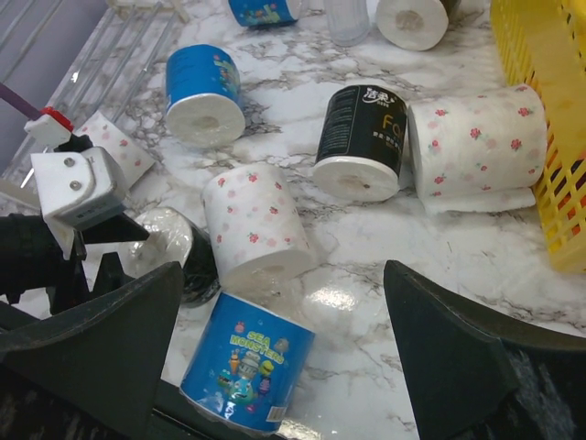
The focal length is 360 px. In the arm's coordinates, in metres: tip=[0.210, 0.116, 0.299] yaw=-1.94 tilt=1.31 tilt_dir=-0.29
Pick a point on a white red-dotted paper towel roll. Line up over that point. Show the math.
White red-dotted paper towel roll: at (479, 146)
Spot straight below the gripper: (361, 342)
Offset right in the picture ≈ 0.141 m
Offset up in the picture ≈ 0.166 m
Picture right, in the arm's axes = (cos(yaw), sin(yaw)) = (cos(-1.94), sin(-1.94)) = (-0.361, -0.933)
Picture up, in the arm's axes = (-sin(yaw), cos(yaw)) = (0.933, -0.361)
Move = offset right · picture right + offset up · picture up = 0.141 · (-0.361, -0.933) + 0.166 · (0.933, -0.361) = (0.104, -0.191) m
New position = tip + move = (0.210, 0.116) + (0.104, -0.191) = (0.314, -0.075) m
Length of the move = √(0.104² + (-0.191)²) = 0.217 m
Already lined up (within 0.02 m)? 0.217 ≥ 0.02, so no
